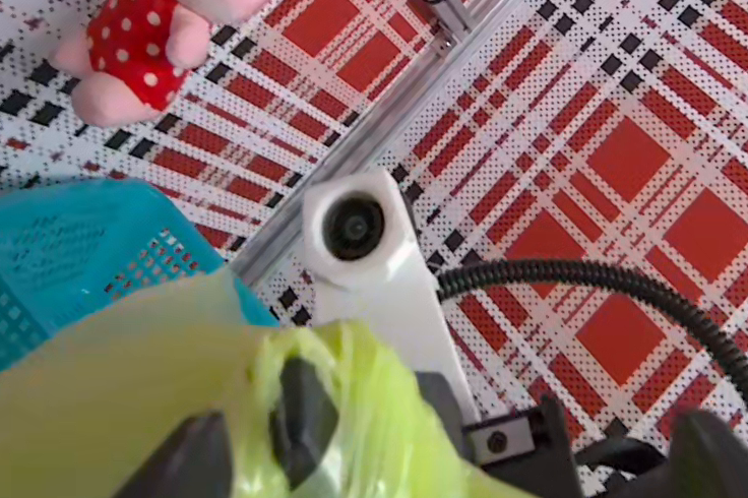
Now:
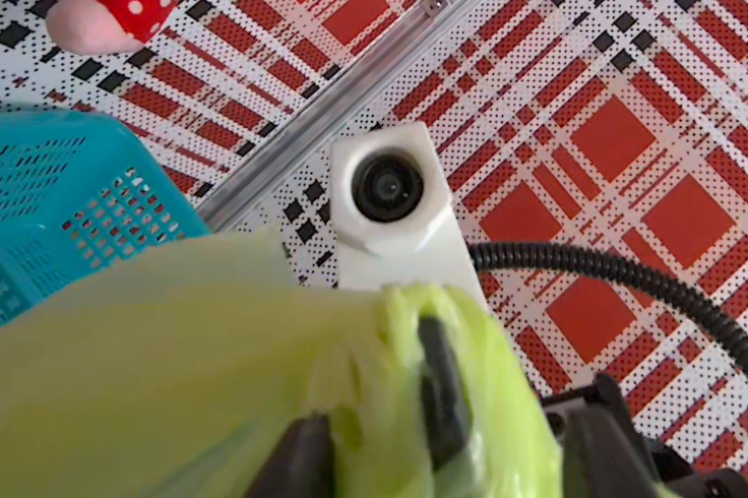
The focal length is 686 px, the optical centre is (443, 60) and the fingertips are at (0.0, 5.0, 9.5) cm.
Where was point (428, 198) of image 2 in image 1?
[388, 235]
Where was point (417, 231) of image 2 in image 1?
[380, 266]
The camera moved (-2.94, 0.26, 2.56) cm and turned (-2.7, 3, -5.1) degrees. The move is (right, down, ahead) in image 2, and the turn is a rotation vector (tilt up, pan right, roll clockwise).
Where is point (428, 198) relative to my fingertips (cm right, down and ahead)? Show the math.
Same point in image 1: (388, 235)
Lens distortion: small
With the camera's turn undone = (388, 235) rotated by (2.7, -3, 5.1) degrees = (339, 195)
Disparity in x = 339 − 428 = -89 px
Pixels from centre = 339 − 443 = -104 px
Depth = (focal length × move right − pixels from centre × move ahead) / disparity = (686 × (-2.94) − (-104) × 2.56) / (-89) = (-2016.84 − (-266.24)) / (-89) = -1750.6 / (-89) = 19.7 cm
Right of the camera ≈ -0.4 cm
Down from the camera ≈ 3.7 cm
From the fingertips = (right, down, depth) − fingertips = (-0.4, 3.7, 19.7) − (0.0, 5.0, 9.5) = (-0.4, -1.3, 10.2) cm
Between the fingers? no
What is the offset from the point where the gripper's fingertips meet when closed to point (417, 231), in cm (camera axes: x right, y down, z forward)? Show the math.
Same point in image 1: (380, 266)
Lens distortion: small
With the camera's turn undone = (380, 266) rotated by (2.7, -3, 5.1) degrees = (328, 225)
Disparity in x = 328 − 417 = -89 px
Pixels from centre = 328 − 443 = -115 px
Depth = (focal length × move right − pixels from centre × move ahead) / disparity = (686 × (-2.94) − (-115) × 2.56) / (-89) = (-2016.84 − (-294.4)) / (-89) = -1722.44 / (-89) = 19.4 cm
Right of the camera ≈ -0.8 cm
Down from the camera ≈ 4.5 cm
From the fingertips = (right, down, depth) − fingertips = (-0.8, 4.5, 19.4) − (0.0, 5.0, 9.5) = (-0.8, -0.5, 9.9) cm
Between the fingers? no
